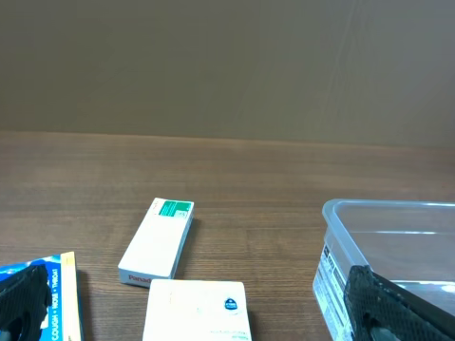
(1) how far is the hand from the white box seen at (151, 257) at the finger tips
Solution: About 8.5 inches
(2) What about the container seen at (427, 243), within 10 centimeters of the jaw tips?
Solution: No
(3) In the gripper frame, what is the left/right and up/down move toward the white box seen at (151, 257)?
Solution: 1.8 inches to the left, 5.3 inches down
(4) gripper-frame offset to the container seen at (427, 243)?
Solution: 8.8 inches to the right, 4.8 inches down, 6.6 inches forward
